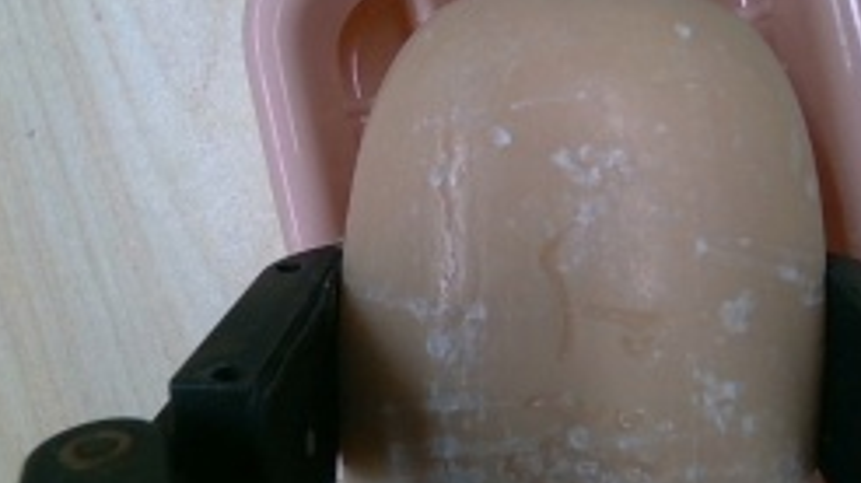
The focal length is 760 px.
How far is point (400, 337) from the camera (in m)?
0.072
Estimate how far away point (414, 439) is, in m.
0.071
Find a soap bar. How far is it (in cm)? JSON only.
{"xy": [582, 246], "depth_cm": 6.8}
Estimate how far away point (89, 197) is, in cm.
14.0
